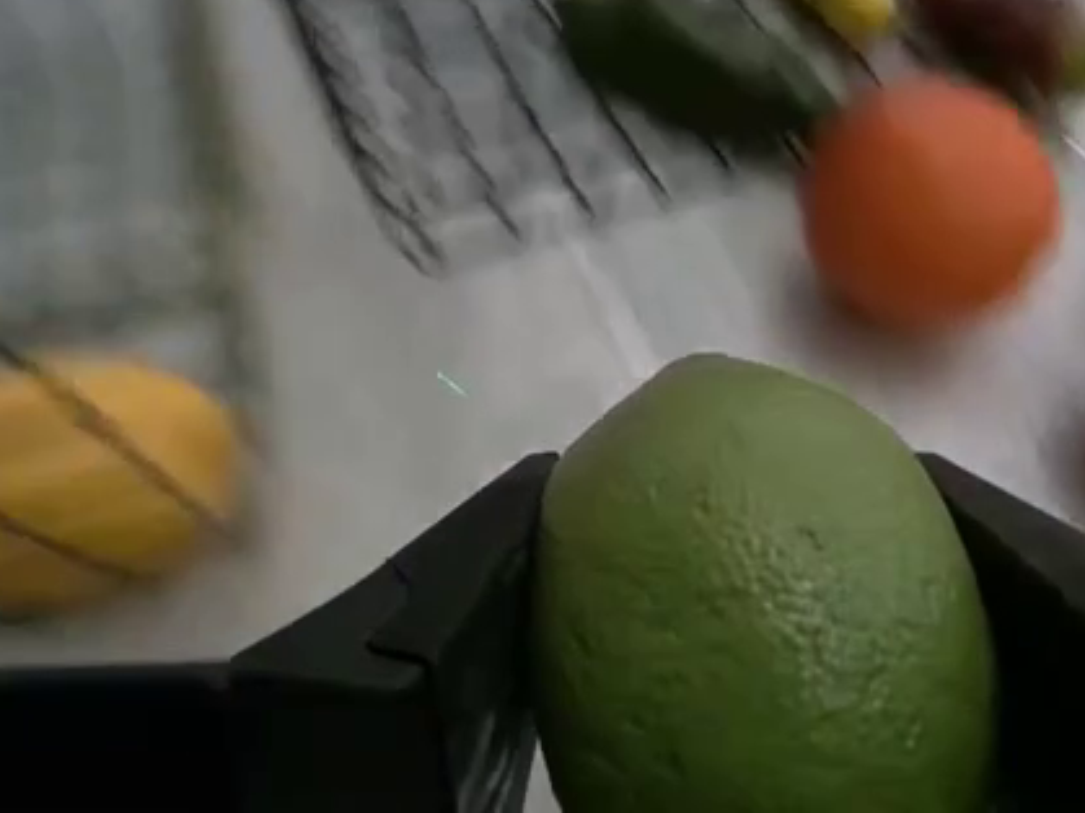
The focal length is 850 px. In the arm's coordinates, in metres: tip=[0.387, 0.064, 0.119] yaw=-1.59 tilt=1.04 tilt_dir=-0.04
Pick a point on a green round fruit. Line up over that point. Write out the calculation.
Green round fruit: at (762, 635)
Where the gripper would land: (735, 494)
Offset right in the image ≈ -0.001 m
Offset up in the image ≈ -0.027 m
Image right, in the arm's axes = (cos(yaw), sin(yaw)) = (cos(-1.59), sin(-1.59)) = (-0.019, -1.000)
Image up, in the arm's axes = (-sin(yaw), cos(yaw)) = (1.000, -0.019)
Move = offset right × image right + offset up × image up = -0.001 × (-0.019, -1.000) + (-0.027) × (1.000, -0.019) = (-0.027, 0.002) m
Target = tip + move = (0.387, 0.064) + (-0.027, 0.002) = (0.360, 0.066) m
Distance to move = √((-0.027)² + 0.002²) = 0.027 m
Lined up to begin with (within 0.02 m)? 0.027 ≥ 0.02, so no
